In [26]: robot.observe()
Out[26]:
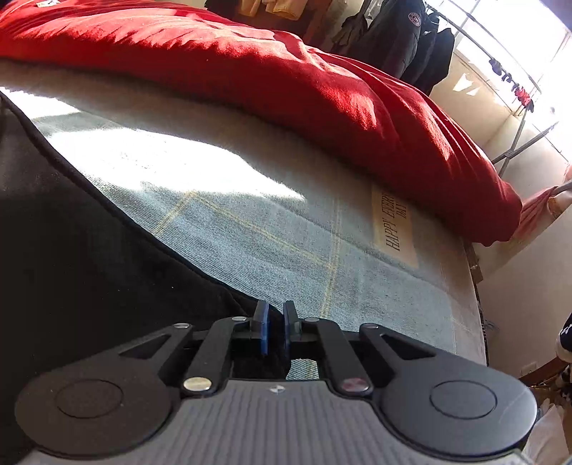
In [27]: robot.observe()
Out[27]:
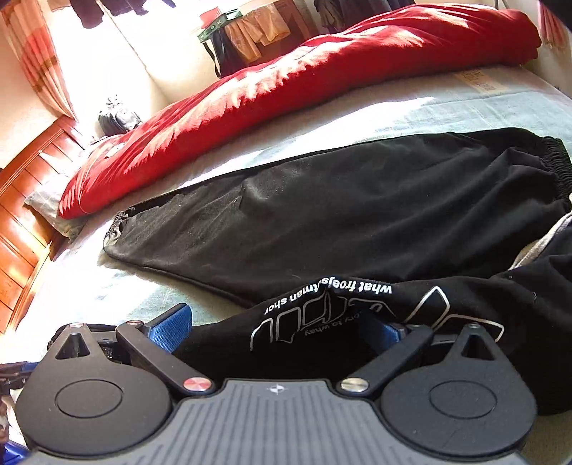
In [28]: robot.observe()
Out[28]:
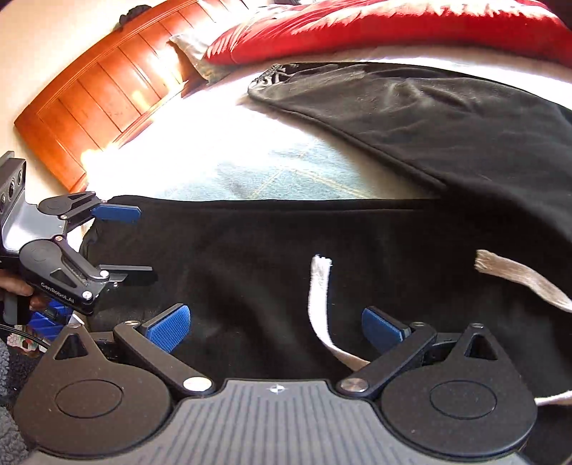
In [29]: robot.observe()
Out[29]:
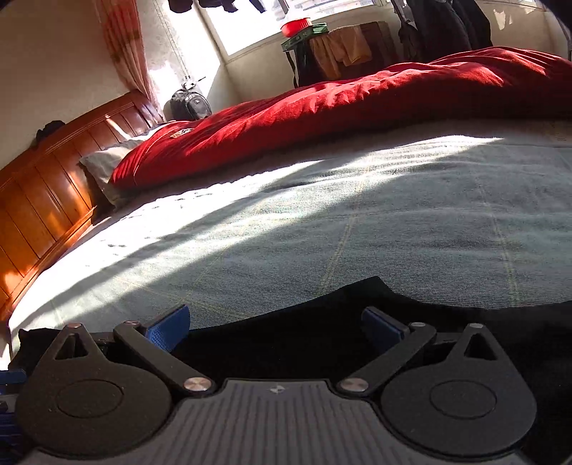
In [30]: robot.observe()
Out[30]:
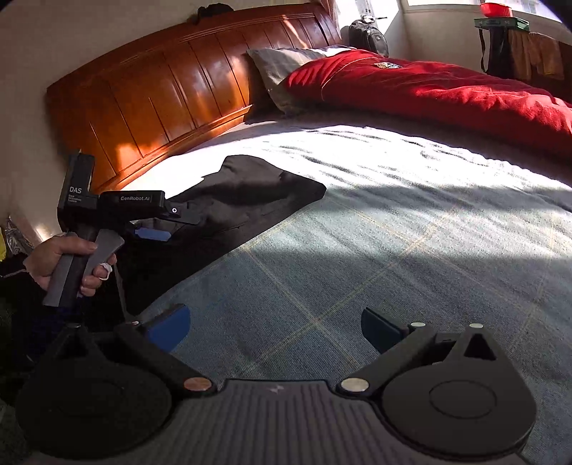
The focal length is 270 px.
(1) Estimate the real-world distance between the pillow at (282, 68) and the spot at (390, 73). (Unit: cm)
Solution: 49.9 centimetres
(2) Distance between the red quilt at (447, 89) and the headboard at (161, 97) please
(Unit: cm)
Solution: 98.6 centimetres
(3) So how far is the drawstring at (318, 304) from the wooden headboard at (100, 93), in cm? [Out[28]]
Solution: 133.5 centimetres
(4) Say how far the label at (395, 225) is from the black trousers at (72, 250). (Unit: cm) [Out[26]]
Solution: 37.7 centimetres
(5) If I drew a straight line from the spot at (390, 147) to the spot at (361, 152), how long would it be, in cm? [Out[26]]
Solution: 4.7 centimetres
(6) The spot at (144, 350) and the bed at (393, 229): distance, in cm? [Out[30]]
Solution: 31.2 centimetres
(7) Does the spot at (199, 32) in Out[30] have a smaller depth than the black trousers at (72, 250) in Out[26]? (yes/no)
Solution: no
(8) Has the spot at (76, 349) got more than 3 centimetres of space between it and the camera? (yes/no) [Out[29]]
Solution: yes
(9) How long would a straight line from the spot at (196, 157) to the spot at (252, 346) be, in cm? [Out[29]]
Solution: 68.6 centimetres
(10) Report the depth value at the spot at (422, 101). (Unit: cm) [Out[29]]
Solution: 42.7 centimetres
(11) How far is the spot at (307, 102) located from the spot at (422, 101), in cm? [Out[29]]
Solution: 27.6 centimetres
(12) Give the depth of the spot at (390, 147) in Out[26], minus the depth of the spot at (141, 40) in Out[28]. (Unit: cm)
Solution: -52.6 centimetres
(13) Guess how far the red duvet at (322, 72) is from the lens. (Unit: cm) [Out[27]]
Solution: 46.1 centimetres
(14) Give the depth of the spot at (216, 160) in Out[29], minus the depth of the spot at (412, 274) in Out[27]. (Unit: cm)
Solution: 53.5 centimetres
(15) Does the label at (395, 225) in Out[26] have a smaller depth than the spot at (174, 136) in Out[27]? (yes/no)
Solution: yes
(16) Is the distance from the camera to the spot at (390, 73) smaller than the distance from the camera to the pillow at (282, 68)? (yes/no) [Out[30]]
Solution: yes
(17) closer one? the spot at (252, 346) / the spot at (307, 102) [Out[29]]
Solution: the spot at (252, 346)
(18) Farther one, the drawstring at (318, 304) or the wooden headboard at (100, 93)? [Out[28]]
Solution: the wooden headboard
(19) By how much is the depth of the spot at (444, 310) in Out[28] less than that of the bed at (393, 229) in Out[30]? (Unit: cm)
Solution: 19.4 centimetres
